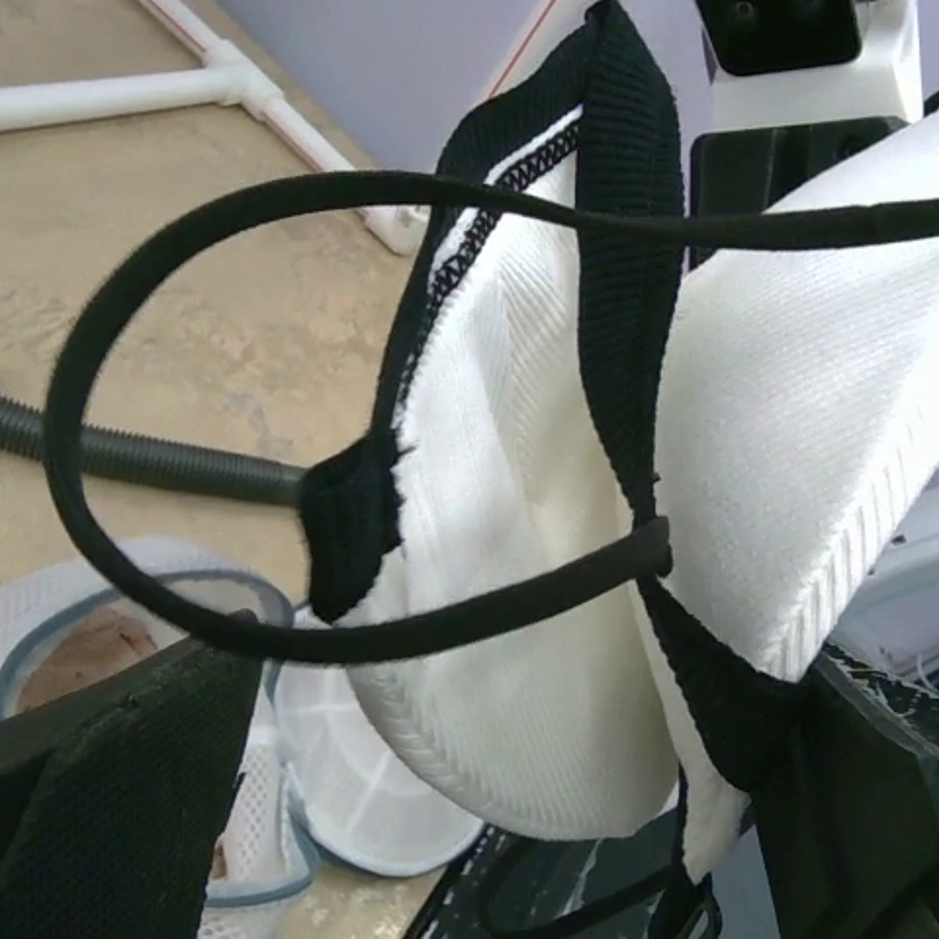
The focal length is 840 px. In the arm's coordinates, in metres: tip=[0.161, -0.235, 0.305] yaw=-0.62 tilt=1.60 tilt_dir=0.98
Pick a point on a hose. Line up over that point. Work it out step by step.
Hose: at (132, 458)
Where the gripper would land: below the picture
Offset right in the picture ~ -0.067 m
Offset up in the picture ~ 0.235 m
Picture right, in the arm's axes = (cos(yaw), sin(yaw)) = (cos(-0.62), sin(-0.62)) = (0.814, -0.581)
Picture up, in the arm's axes = (-sin(yaw), cos(yaw)) = (0.581, 0.814)
Move = offset right * picture right + offset up * picture up = -0.067 * (0.814, -0.581) + 0.235 * (0.581, 0.814) = (0.082, 0.230) m
Goal = tip + move = (0.161, -0.235) + (0.082, 0.230) = (0.243, -0.005) m
Distance to move = sqrt(0.082**2 + 0.230**2) = 0.244 m
Lined up before the move (within 0.02 m)? 0.244 >= 0.02, so no
